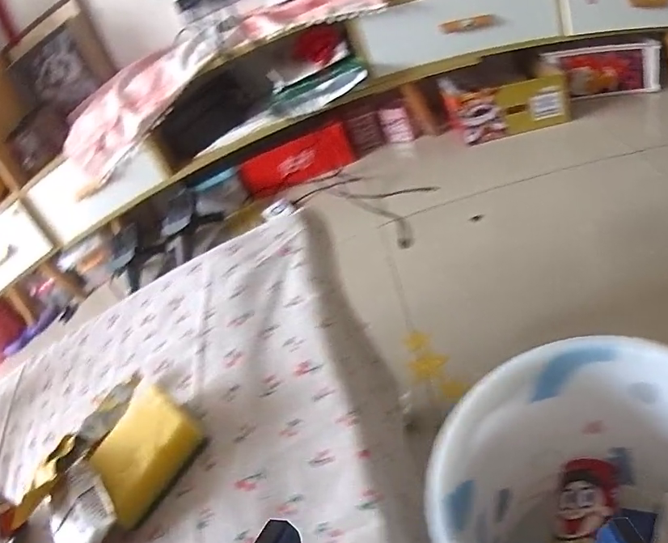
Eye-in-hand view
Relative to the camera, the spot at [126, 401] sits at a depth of 14.5 inches.
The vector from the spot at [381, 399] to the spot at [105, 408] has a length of 8.8 inches.
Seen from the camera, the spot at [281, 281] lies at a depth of 17.2 inches.
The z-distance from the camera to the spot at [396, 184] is 45.1 inches.
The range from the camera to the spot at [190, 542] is 10.5 inches.
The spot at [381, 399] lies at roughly 13.4 inches from the camera.
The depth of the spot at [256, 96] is 50.2 inches.
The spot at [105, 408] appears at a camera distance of 14.4 inches.
